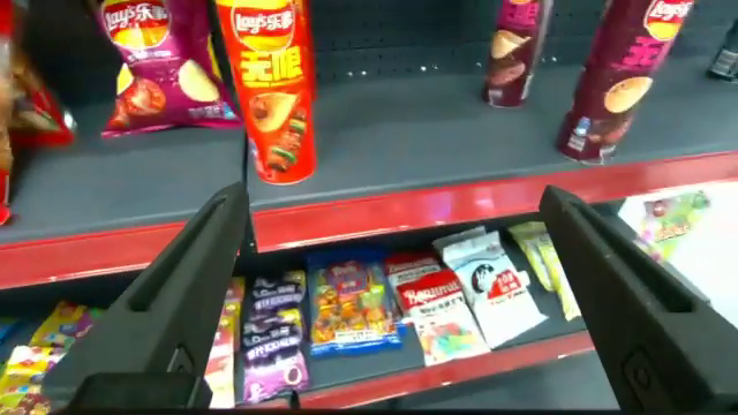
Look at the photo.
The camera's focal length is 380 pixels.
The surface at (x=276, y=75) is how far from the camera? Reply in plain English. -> 32.5 centimetres from the camera.
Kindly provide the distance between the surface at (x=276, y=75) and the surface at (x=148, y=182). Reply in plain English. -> roughly 18.6 centimetres
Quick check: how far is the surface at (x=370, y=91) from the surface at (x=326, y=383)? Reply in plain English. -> The distance is about 47.9 centimetres.
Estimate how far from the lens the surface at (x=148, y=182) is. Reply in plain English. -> Looks like 39.5 centimetres.
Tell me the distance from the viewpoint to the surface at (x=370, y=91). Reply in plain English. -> Looks like 58.4 centimetres.
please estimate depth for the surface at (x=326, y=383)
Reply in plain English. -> 63.8 centimetres from the camera.
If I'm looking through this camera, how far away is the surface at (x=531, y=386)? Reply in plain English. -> Around 105.7 centimetres.
